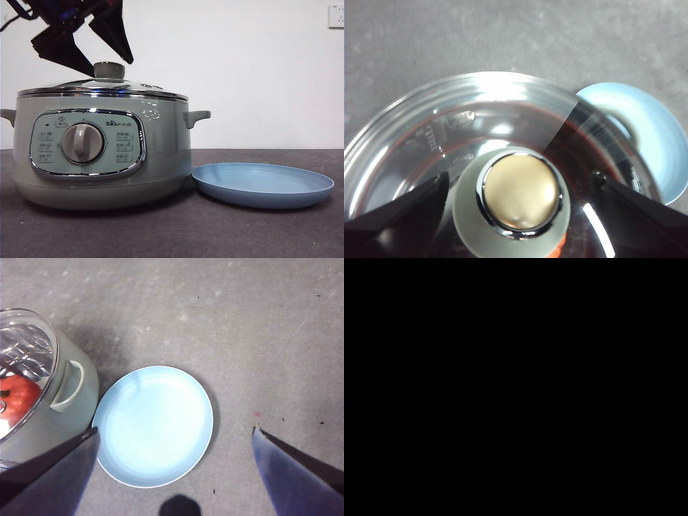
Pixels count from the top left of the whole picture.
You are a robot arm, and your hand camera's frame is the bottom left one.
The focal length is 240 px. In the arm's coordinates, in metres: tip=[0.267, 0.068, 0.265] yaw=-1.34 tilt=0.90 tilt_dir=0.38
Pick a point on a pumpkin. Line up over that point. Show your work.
Pumpkin: pixel (19, 395)
Spot straight below the gripper: (205, 489)
Error right in the picture ~ -0.261 m
Error up in the picture ~ 0.120 m
Picture right, in the arm's axes = (cos(yaw), sin(yaw)) = (cos(-1.34), sin(-1.34)) = (0.229, -0.973)
Picture up, in the arm's axes = (-sin(yaw), cos(yaw)) = (0.973, 0.229)
Move = error right * picture right + error up * picture up = -0.261 * (0.229, -0.973) + 0.120 * (0.973, 0.229) = (0.057, 0.281) m
Target = tip + move = (0.267, 0.068) + (0.057, 0.281) = (0.324, 0.349) m
Length of the move = sqrt(0.057**2 + 0.281**2) = 0.287 m
Lined up already (within 0.02 m)? 0.287 >= 0.02, so no
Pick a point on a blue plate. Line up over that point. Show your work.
Blue plate: pixel (156, 425)
Spot straight below the gripper: (205, 489)
Error right in the picture ~ -0.075 m
Error up in the picture ~ 0.099 m
Picture right, in the arm's axes = (cos(yaw), sin(yaw)) = (cos(-1.34), sin(-1.34)) = (0.229, -0.973)
Picture up, in the arm's axes = (-sin(yaw), cos(yaw)) = (0.973, 0.229)
Move = error right * picture right + error up * picture up = -0.075 * (0.229, -0.973) + 0.099 * (0.973, 0.229) = (0.079, 0.096) m
Target = tip + move = (0.267, 0.068) + (0.079, 0.096) = (0.346, 0.164) m
Length of the move = sqrt(0.079**2 + 0.096**2) = 0.124 m
Lined up already (within 0.02 m)? 0.124 >= 0.02, so no
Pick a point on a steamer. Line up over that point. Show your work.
Steamer: pixel (70, 414)
Spot straight below the gripper: (205, 489)
Error right in the picture ~ -0.184 m
Error up in the picture ~ 0.094 m
Picture right, in the arm's axes = (cos(yaw), sin(yaw)) = (cos(-1.34), sin(-1.34)) = (0.229, -0.973)
Picture up, in the arm's axes = (-sin(yaw), cos(yaw)) = (0.973, 0.229)
Move = error right * picture right + error up * picture up = -0.184 * (0.229, -0.973) + 0.094 * (0.973, 0.229) = (0.049, 0.201) m
Target = tip + move = (0.267, 0.068) + (0.049, 0.201) = (0.316, 0.269) m
Length of the move = sqrt(0.049**2 + 0.201**2) = 0.207 m
Lined up already (within 0.02 m)? 0.207 >= 0.02, so no
